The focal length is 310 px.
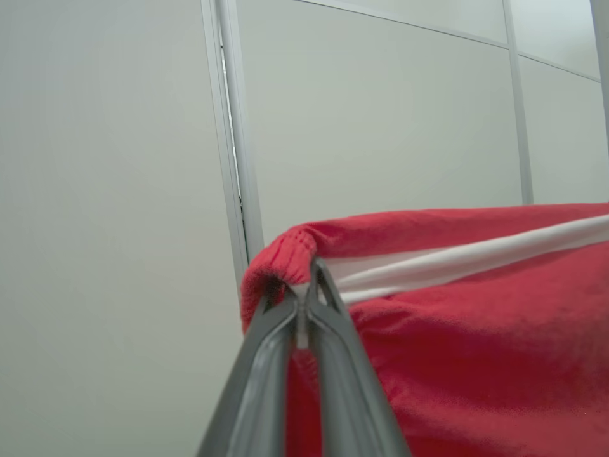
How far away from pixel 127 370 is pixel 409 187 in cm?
78.7

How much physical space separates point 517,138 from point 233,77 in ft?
3.260

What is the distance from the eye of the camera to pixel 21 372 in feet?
1.579

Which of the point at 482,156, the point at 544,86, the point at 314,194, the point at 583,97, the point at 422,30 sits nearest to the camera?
the point at 314,194

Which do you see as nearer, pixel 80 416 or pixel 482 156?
pixel 80 416

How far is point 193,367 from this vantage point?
1.987 ft

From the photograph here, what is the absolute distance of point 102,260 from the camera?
54.5 cm

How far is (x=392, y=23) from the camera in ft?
2.777

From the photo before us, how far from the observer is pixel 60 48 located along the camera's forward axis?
52.8 cm

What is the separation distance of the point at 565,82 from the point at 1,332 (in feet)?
6.069

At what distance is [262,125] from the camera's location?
69.1 cm

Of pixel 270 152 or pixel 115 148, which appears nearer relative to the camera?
pixel 115 148

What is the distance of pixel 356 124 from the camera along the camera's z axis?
0.794m

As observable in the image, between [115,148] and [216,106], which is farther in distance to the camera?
[216,106]

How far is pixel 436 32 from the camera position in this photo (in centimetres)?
91.8

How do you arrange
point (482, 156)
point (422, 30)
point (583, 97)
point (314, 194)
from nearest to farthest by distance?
point (314, 194) → point (422, 30) → point (482, 156) → point (583, 97)

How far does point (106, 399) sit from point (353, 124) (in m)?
0.785

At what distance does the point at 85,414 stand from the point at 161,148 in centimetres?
49.7

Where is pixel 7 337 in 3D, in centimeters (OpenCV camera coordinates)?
(-47.8, 17.6, 47.6)

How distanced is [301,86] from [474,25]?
2.229 ft

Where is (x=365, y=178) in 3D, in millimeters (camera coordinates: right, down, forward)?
(158, -127, 804)

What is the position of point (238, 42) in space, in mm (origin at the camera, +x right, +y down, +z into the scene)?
(-139, -396, 674)

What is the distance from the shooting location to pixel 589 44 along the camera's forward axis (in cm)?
123.3
